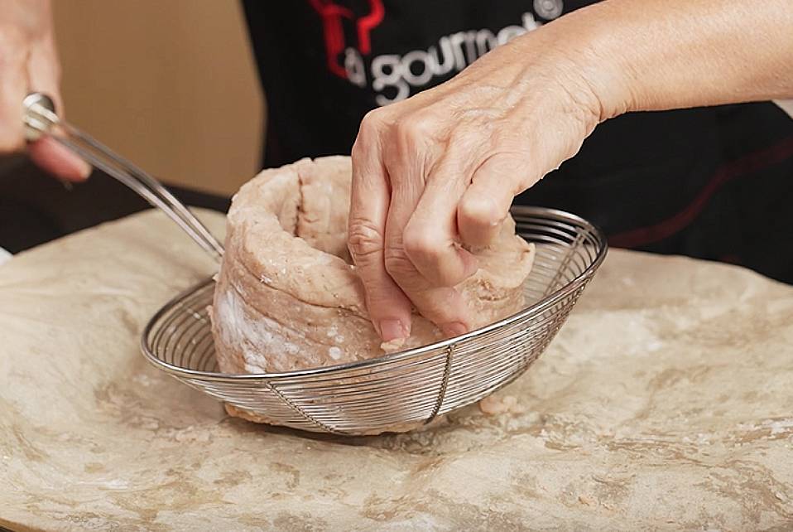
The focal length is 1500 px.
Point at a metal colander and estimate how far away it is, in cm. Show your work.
Pixel: (372, 379)
Endpoints: (28, 130), (541, 350)
Size in the image = sqrt((541 - 28)^2 + (350 - 130)^2) = 558 px
Physical size: about 23.4 cm
Distance = focal length * physical size / size in the image = 1500 * 23.4 / 558 = 62.9 cm
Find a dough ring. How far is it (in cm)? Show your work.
Pixel: (319, 276)
Endpoints: (219, 273), (525, 278)
Size in the image = sqrt((525 - 219)^2 + (278 - 273)^2) = 306 px
Physical size: about 12.8 cm
Distance = focal length * physical size / size in the image = 1500 * 12.8 / 306 = 62.7 cm
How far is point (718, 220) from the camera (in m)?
0.916
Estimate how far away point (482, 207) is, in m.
0.547
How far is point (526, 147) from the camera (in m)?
0.574
